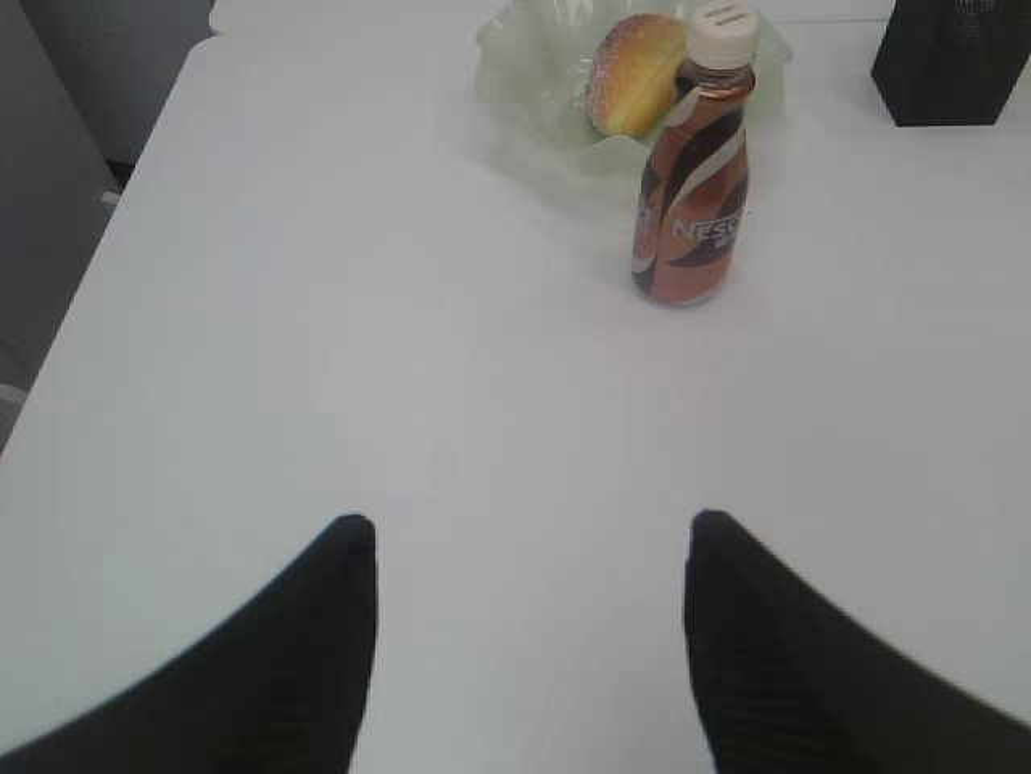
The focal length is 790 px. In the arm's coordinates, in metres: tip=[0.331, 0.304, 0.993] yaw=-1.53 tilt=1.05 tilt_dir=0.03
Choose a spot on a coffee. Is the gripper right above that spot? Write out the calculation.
Coffee: pixel (696, 178)
Spot straight below the gripper: below the picture
Error right in the picture ≈ 0.088 m
Error up in the picture ≈ 0.275 m
Picture right, in the arm's axes = (cos(yaw), sin(yaw)) = (cos(-1.53), sin(-1.53)) = (0.041, -0.999)
Picture up, in the arm's axes = (-sin(yaw), cos(yaw)) = (0.999, 0.041)
Move = error right · picture right + error up · picture up = 0.088 · (0.041, -0.999) + 0.275 · (0.999, 0.041) = (0.278, -0.077) m
New position = tip + move = (0.331, 0.304) + (0.278, -0.077) = (0.609, 0.227) m
Length of the move = √(0.278² + (-0.077)²) = 0.288 m
Lined up (within 0.02 m)? 0.288 ≥ 0.02, so no
